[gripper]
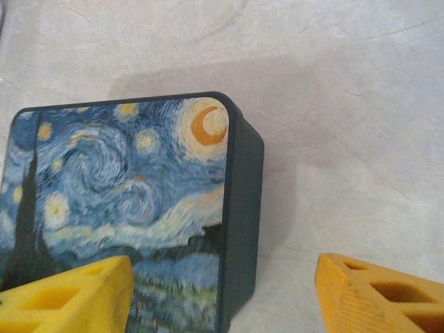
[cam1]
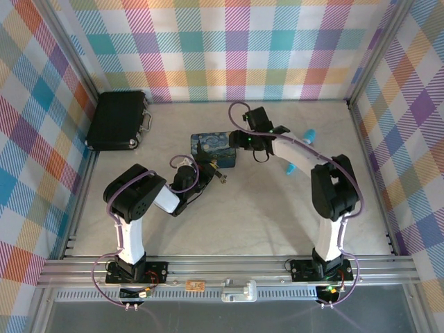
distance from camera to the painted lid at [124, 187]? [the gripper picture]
0.151 metres.
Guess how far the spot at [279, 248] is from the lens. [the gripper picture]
0.188 metres.
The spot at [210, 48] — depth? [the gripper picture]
0.231 metres.
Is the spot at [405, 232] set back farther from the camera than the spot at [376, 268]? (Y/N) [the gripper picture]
Y.
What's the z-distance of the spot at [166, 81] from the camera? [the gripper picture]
0.244 metres.
